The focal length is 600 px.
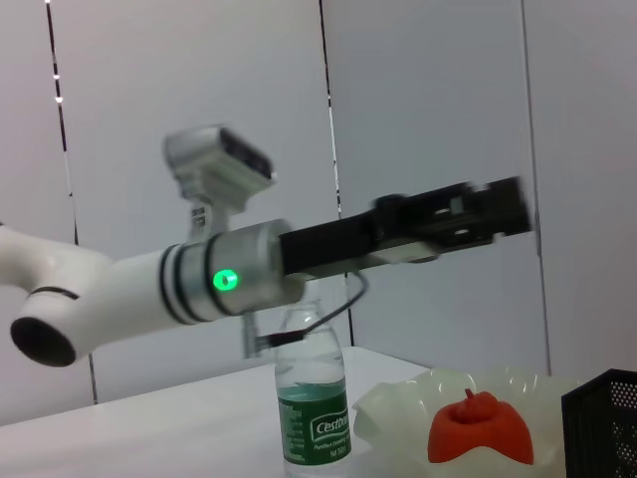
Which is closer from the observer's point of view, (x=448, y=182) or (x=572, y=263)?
(x=572, y=263)

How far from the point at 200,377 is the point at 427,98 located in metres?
0.54

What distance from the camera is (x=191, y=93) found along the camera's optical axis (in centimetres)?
92.1

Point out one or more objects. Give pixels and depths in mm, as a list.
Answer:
- bottle [316,403]: 503 mm

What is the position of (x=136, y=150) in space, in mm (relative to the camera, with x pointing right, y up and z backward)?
(-276, 131, -888)

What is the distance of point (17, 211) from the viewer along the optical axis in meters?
0.82

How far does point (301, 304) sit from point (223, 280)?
9.7 cm

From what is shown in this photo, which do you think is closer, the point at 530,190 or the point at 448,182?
the point at 530,190

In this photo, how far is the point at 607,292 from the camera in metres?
0.59

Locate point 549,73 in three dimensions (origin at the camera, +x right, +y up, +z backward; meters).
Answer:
(0.229, 0.170, -0.620)

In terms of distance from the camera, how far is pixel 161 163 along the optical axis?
2.965 ft

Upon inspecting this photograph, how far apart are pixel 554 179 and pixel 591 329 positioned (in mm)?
156

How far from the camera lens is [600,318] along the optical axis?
598 millimetres

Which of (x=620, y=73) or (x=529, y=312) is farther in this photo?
(x=529, y=312)

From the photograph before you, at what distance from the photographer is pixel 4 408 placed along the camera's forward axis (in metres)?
0.82

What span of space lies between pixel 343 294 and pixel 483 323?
0.32 metres

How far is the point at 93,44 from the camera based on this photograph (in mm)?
862

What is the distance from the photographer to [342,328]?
1024 mm
